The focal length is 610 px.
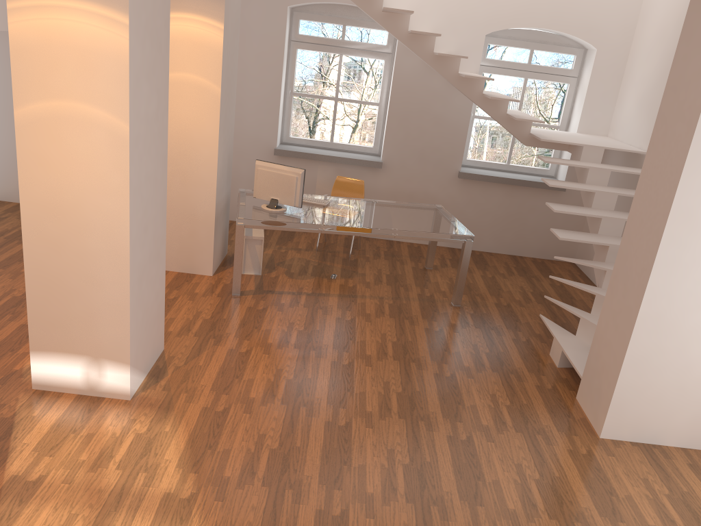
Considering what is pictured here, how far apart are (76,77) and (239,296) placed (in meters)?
2.76

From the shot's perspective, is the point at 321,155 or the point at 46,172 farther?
the point at 321,155

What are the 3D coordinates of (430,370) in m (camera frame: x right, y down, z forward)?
(0.63, 0.84, 4.77)

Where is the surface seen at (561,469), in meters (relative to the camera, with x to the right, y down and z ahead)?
(1.32, 1.29, 3.79)

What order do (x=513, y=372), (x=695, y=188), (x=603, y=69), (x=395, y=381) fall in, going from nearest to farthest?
(x=695, y=188), (x=395, y=381), (x=513, y=372), (x=603, y=69)

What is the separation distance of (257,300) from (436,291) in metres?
1.91

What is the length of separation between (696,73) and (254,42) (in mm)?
4961

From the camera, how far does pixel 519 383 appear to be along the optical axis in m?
4.73

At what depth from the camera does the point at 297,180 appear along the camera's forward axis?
5.68m

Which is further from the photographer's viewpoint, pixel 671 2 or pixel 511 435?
pixel 671 2

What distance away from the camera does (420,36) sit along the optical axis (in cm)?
639

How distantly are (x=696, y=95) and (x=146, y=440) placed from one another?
3765 millimetres

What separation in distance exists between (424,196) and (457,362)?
3.17m

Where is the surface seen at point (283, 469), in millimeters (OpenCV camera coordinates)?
(-386, 1181, 3473)

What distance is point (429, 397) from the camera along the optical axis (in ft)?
14.4

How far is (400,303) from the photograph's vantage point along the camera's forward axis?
5935 mm

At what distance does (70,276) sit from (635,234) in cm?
359

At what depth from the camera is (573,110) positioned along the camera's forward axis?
7546 mm

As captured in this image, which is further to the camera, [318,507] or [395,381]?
[395,381]

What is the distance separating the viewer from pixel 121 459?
11.1 feet

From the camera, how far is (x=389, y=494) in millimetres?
3383

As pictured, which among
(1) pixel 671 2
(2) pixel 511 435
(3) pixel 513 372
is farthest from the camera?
(1) pixel 671 2

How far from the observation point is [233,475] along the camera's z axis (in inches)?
133
